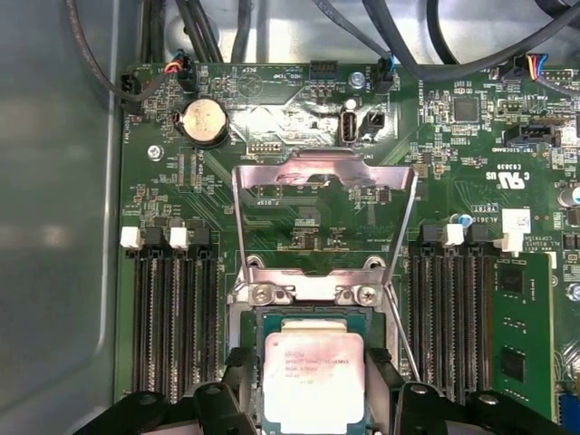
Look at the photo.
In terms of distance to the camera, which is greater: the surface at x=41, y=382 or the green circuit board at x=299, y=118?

green circuit board at x=299, y=118

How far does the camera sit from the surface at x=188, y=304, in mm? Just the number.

161

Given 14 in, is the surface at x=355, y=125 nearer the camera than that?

yep

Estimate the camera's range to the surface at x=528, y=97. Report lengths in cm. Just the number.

16.9

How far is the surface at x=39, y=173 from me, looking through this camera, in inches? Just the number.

4.6

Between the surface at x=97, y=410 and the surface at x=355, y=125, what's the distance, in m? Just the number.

0.166

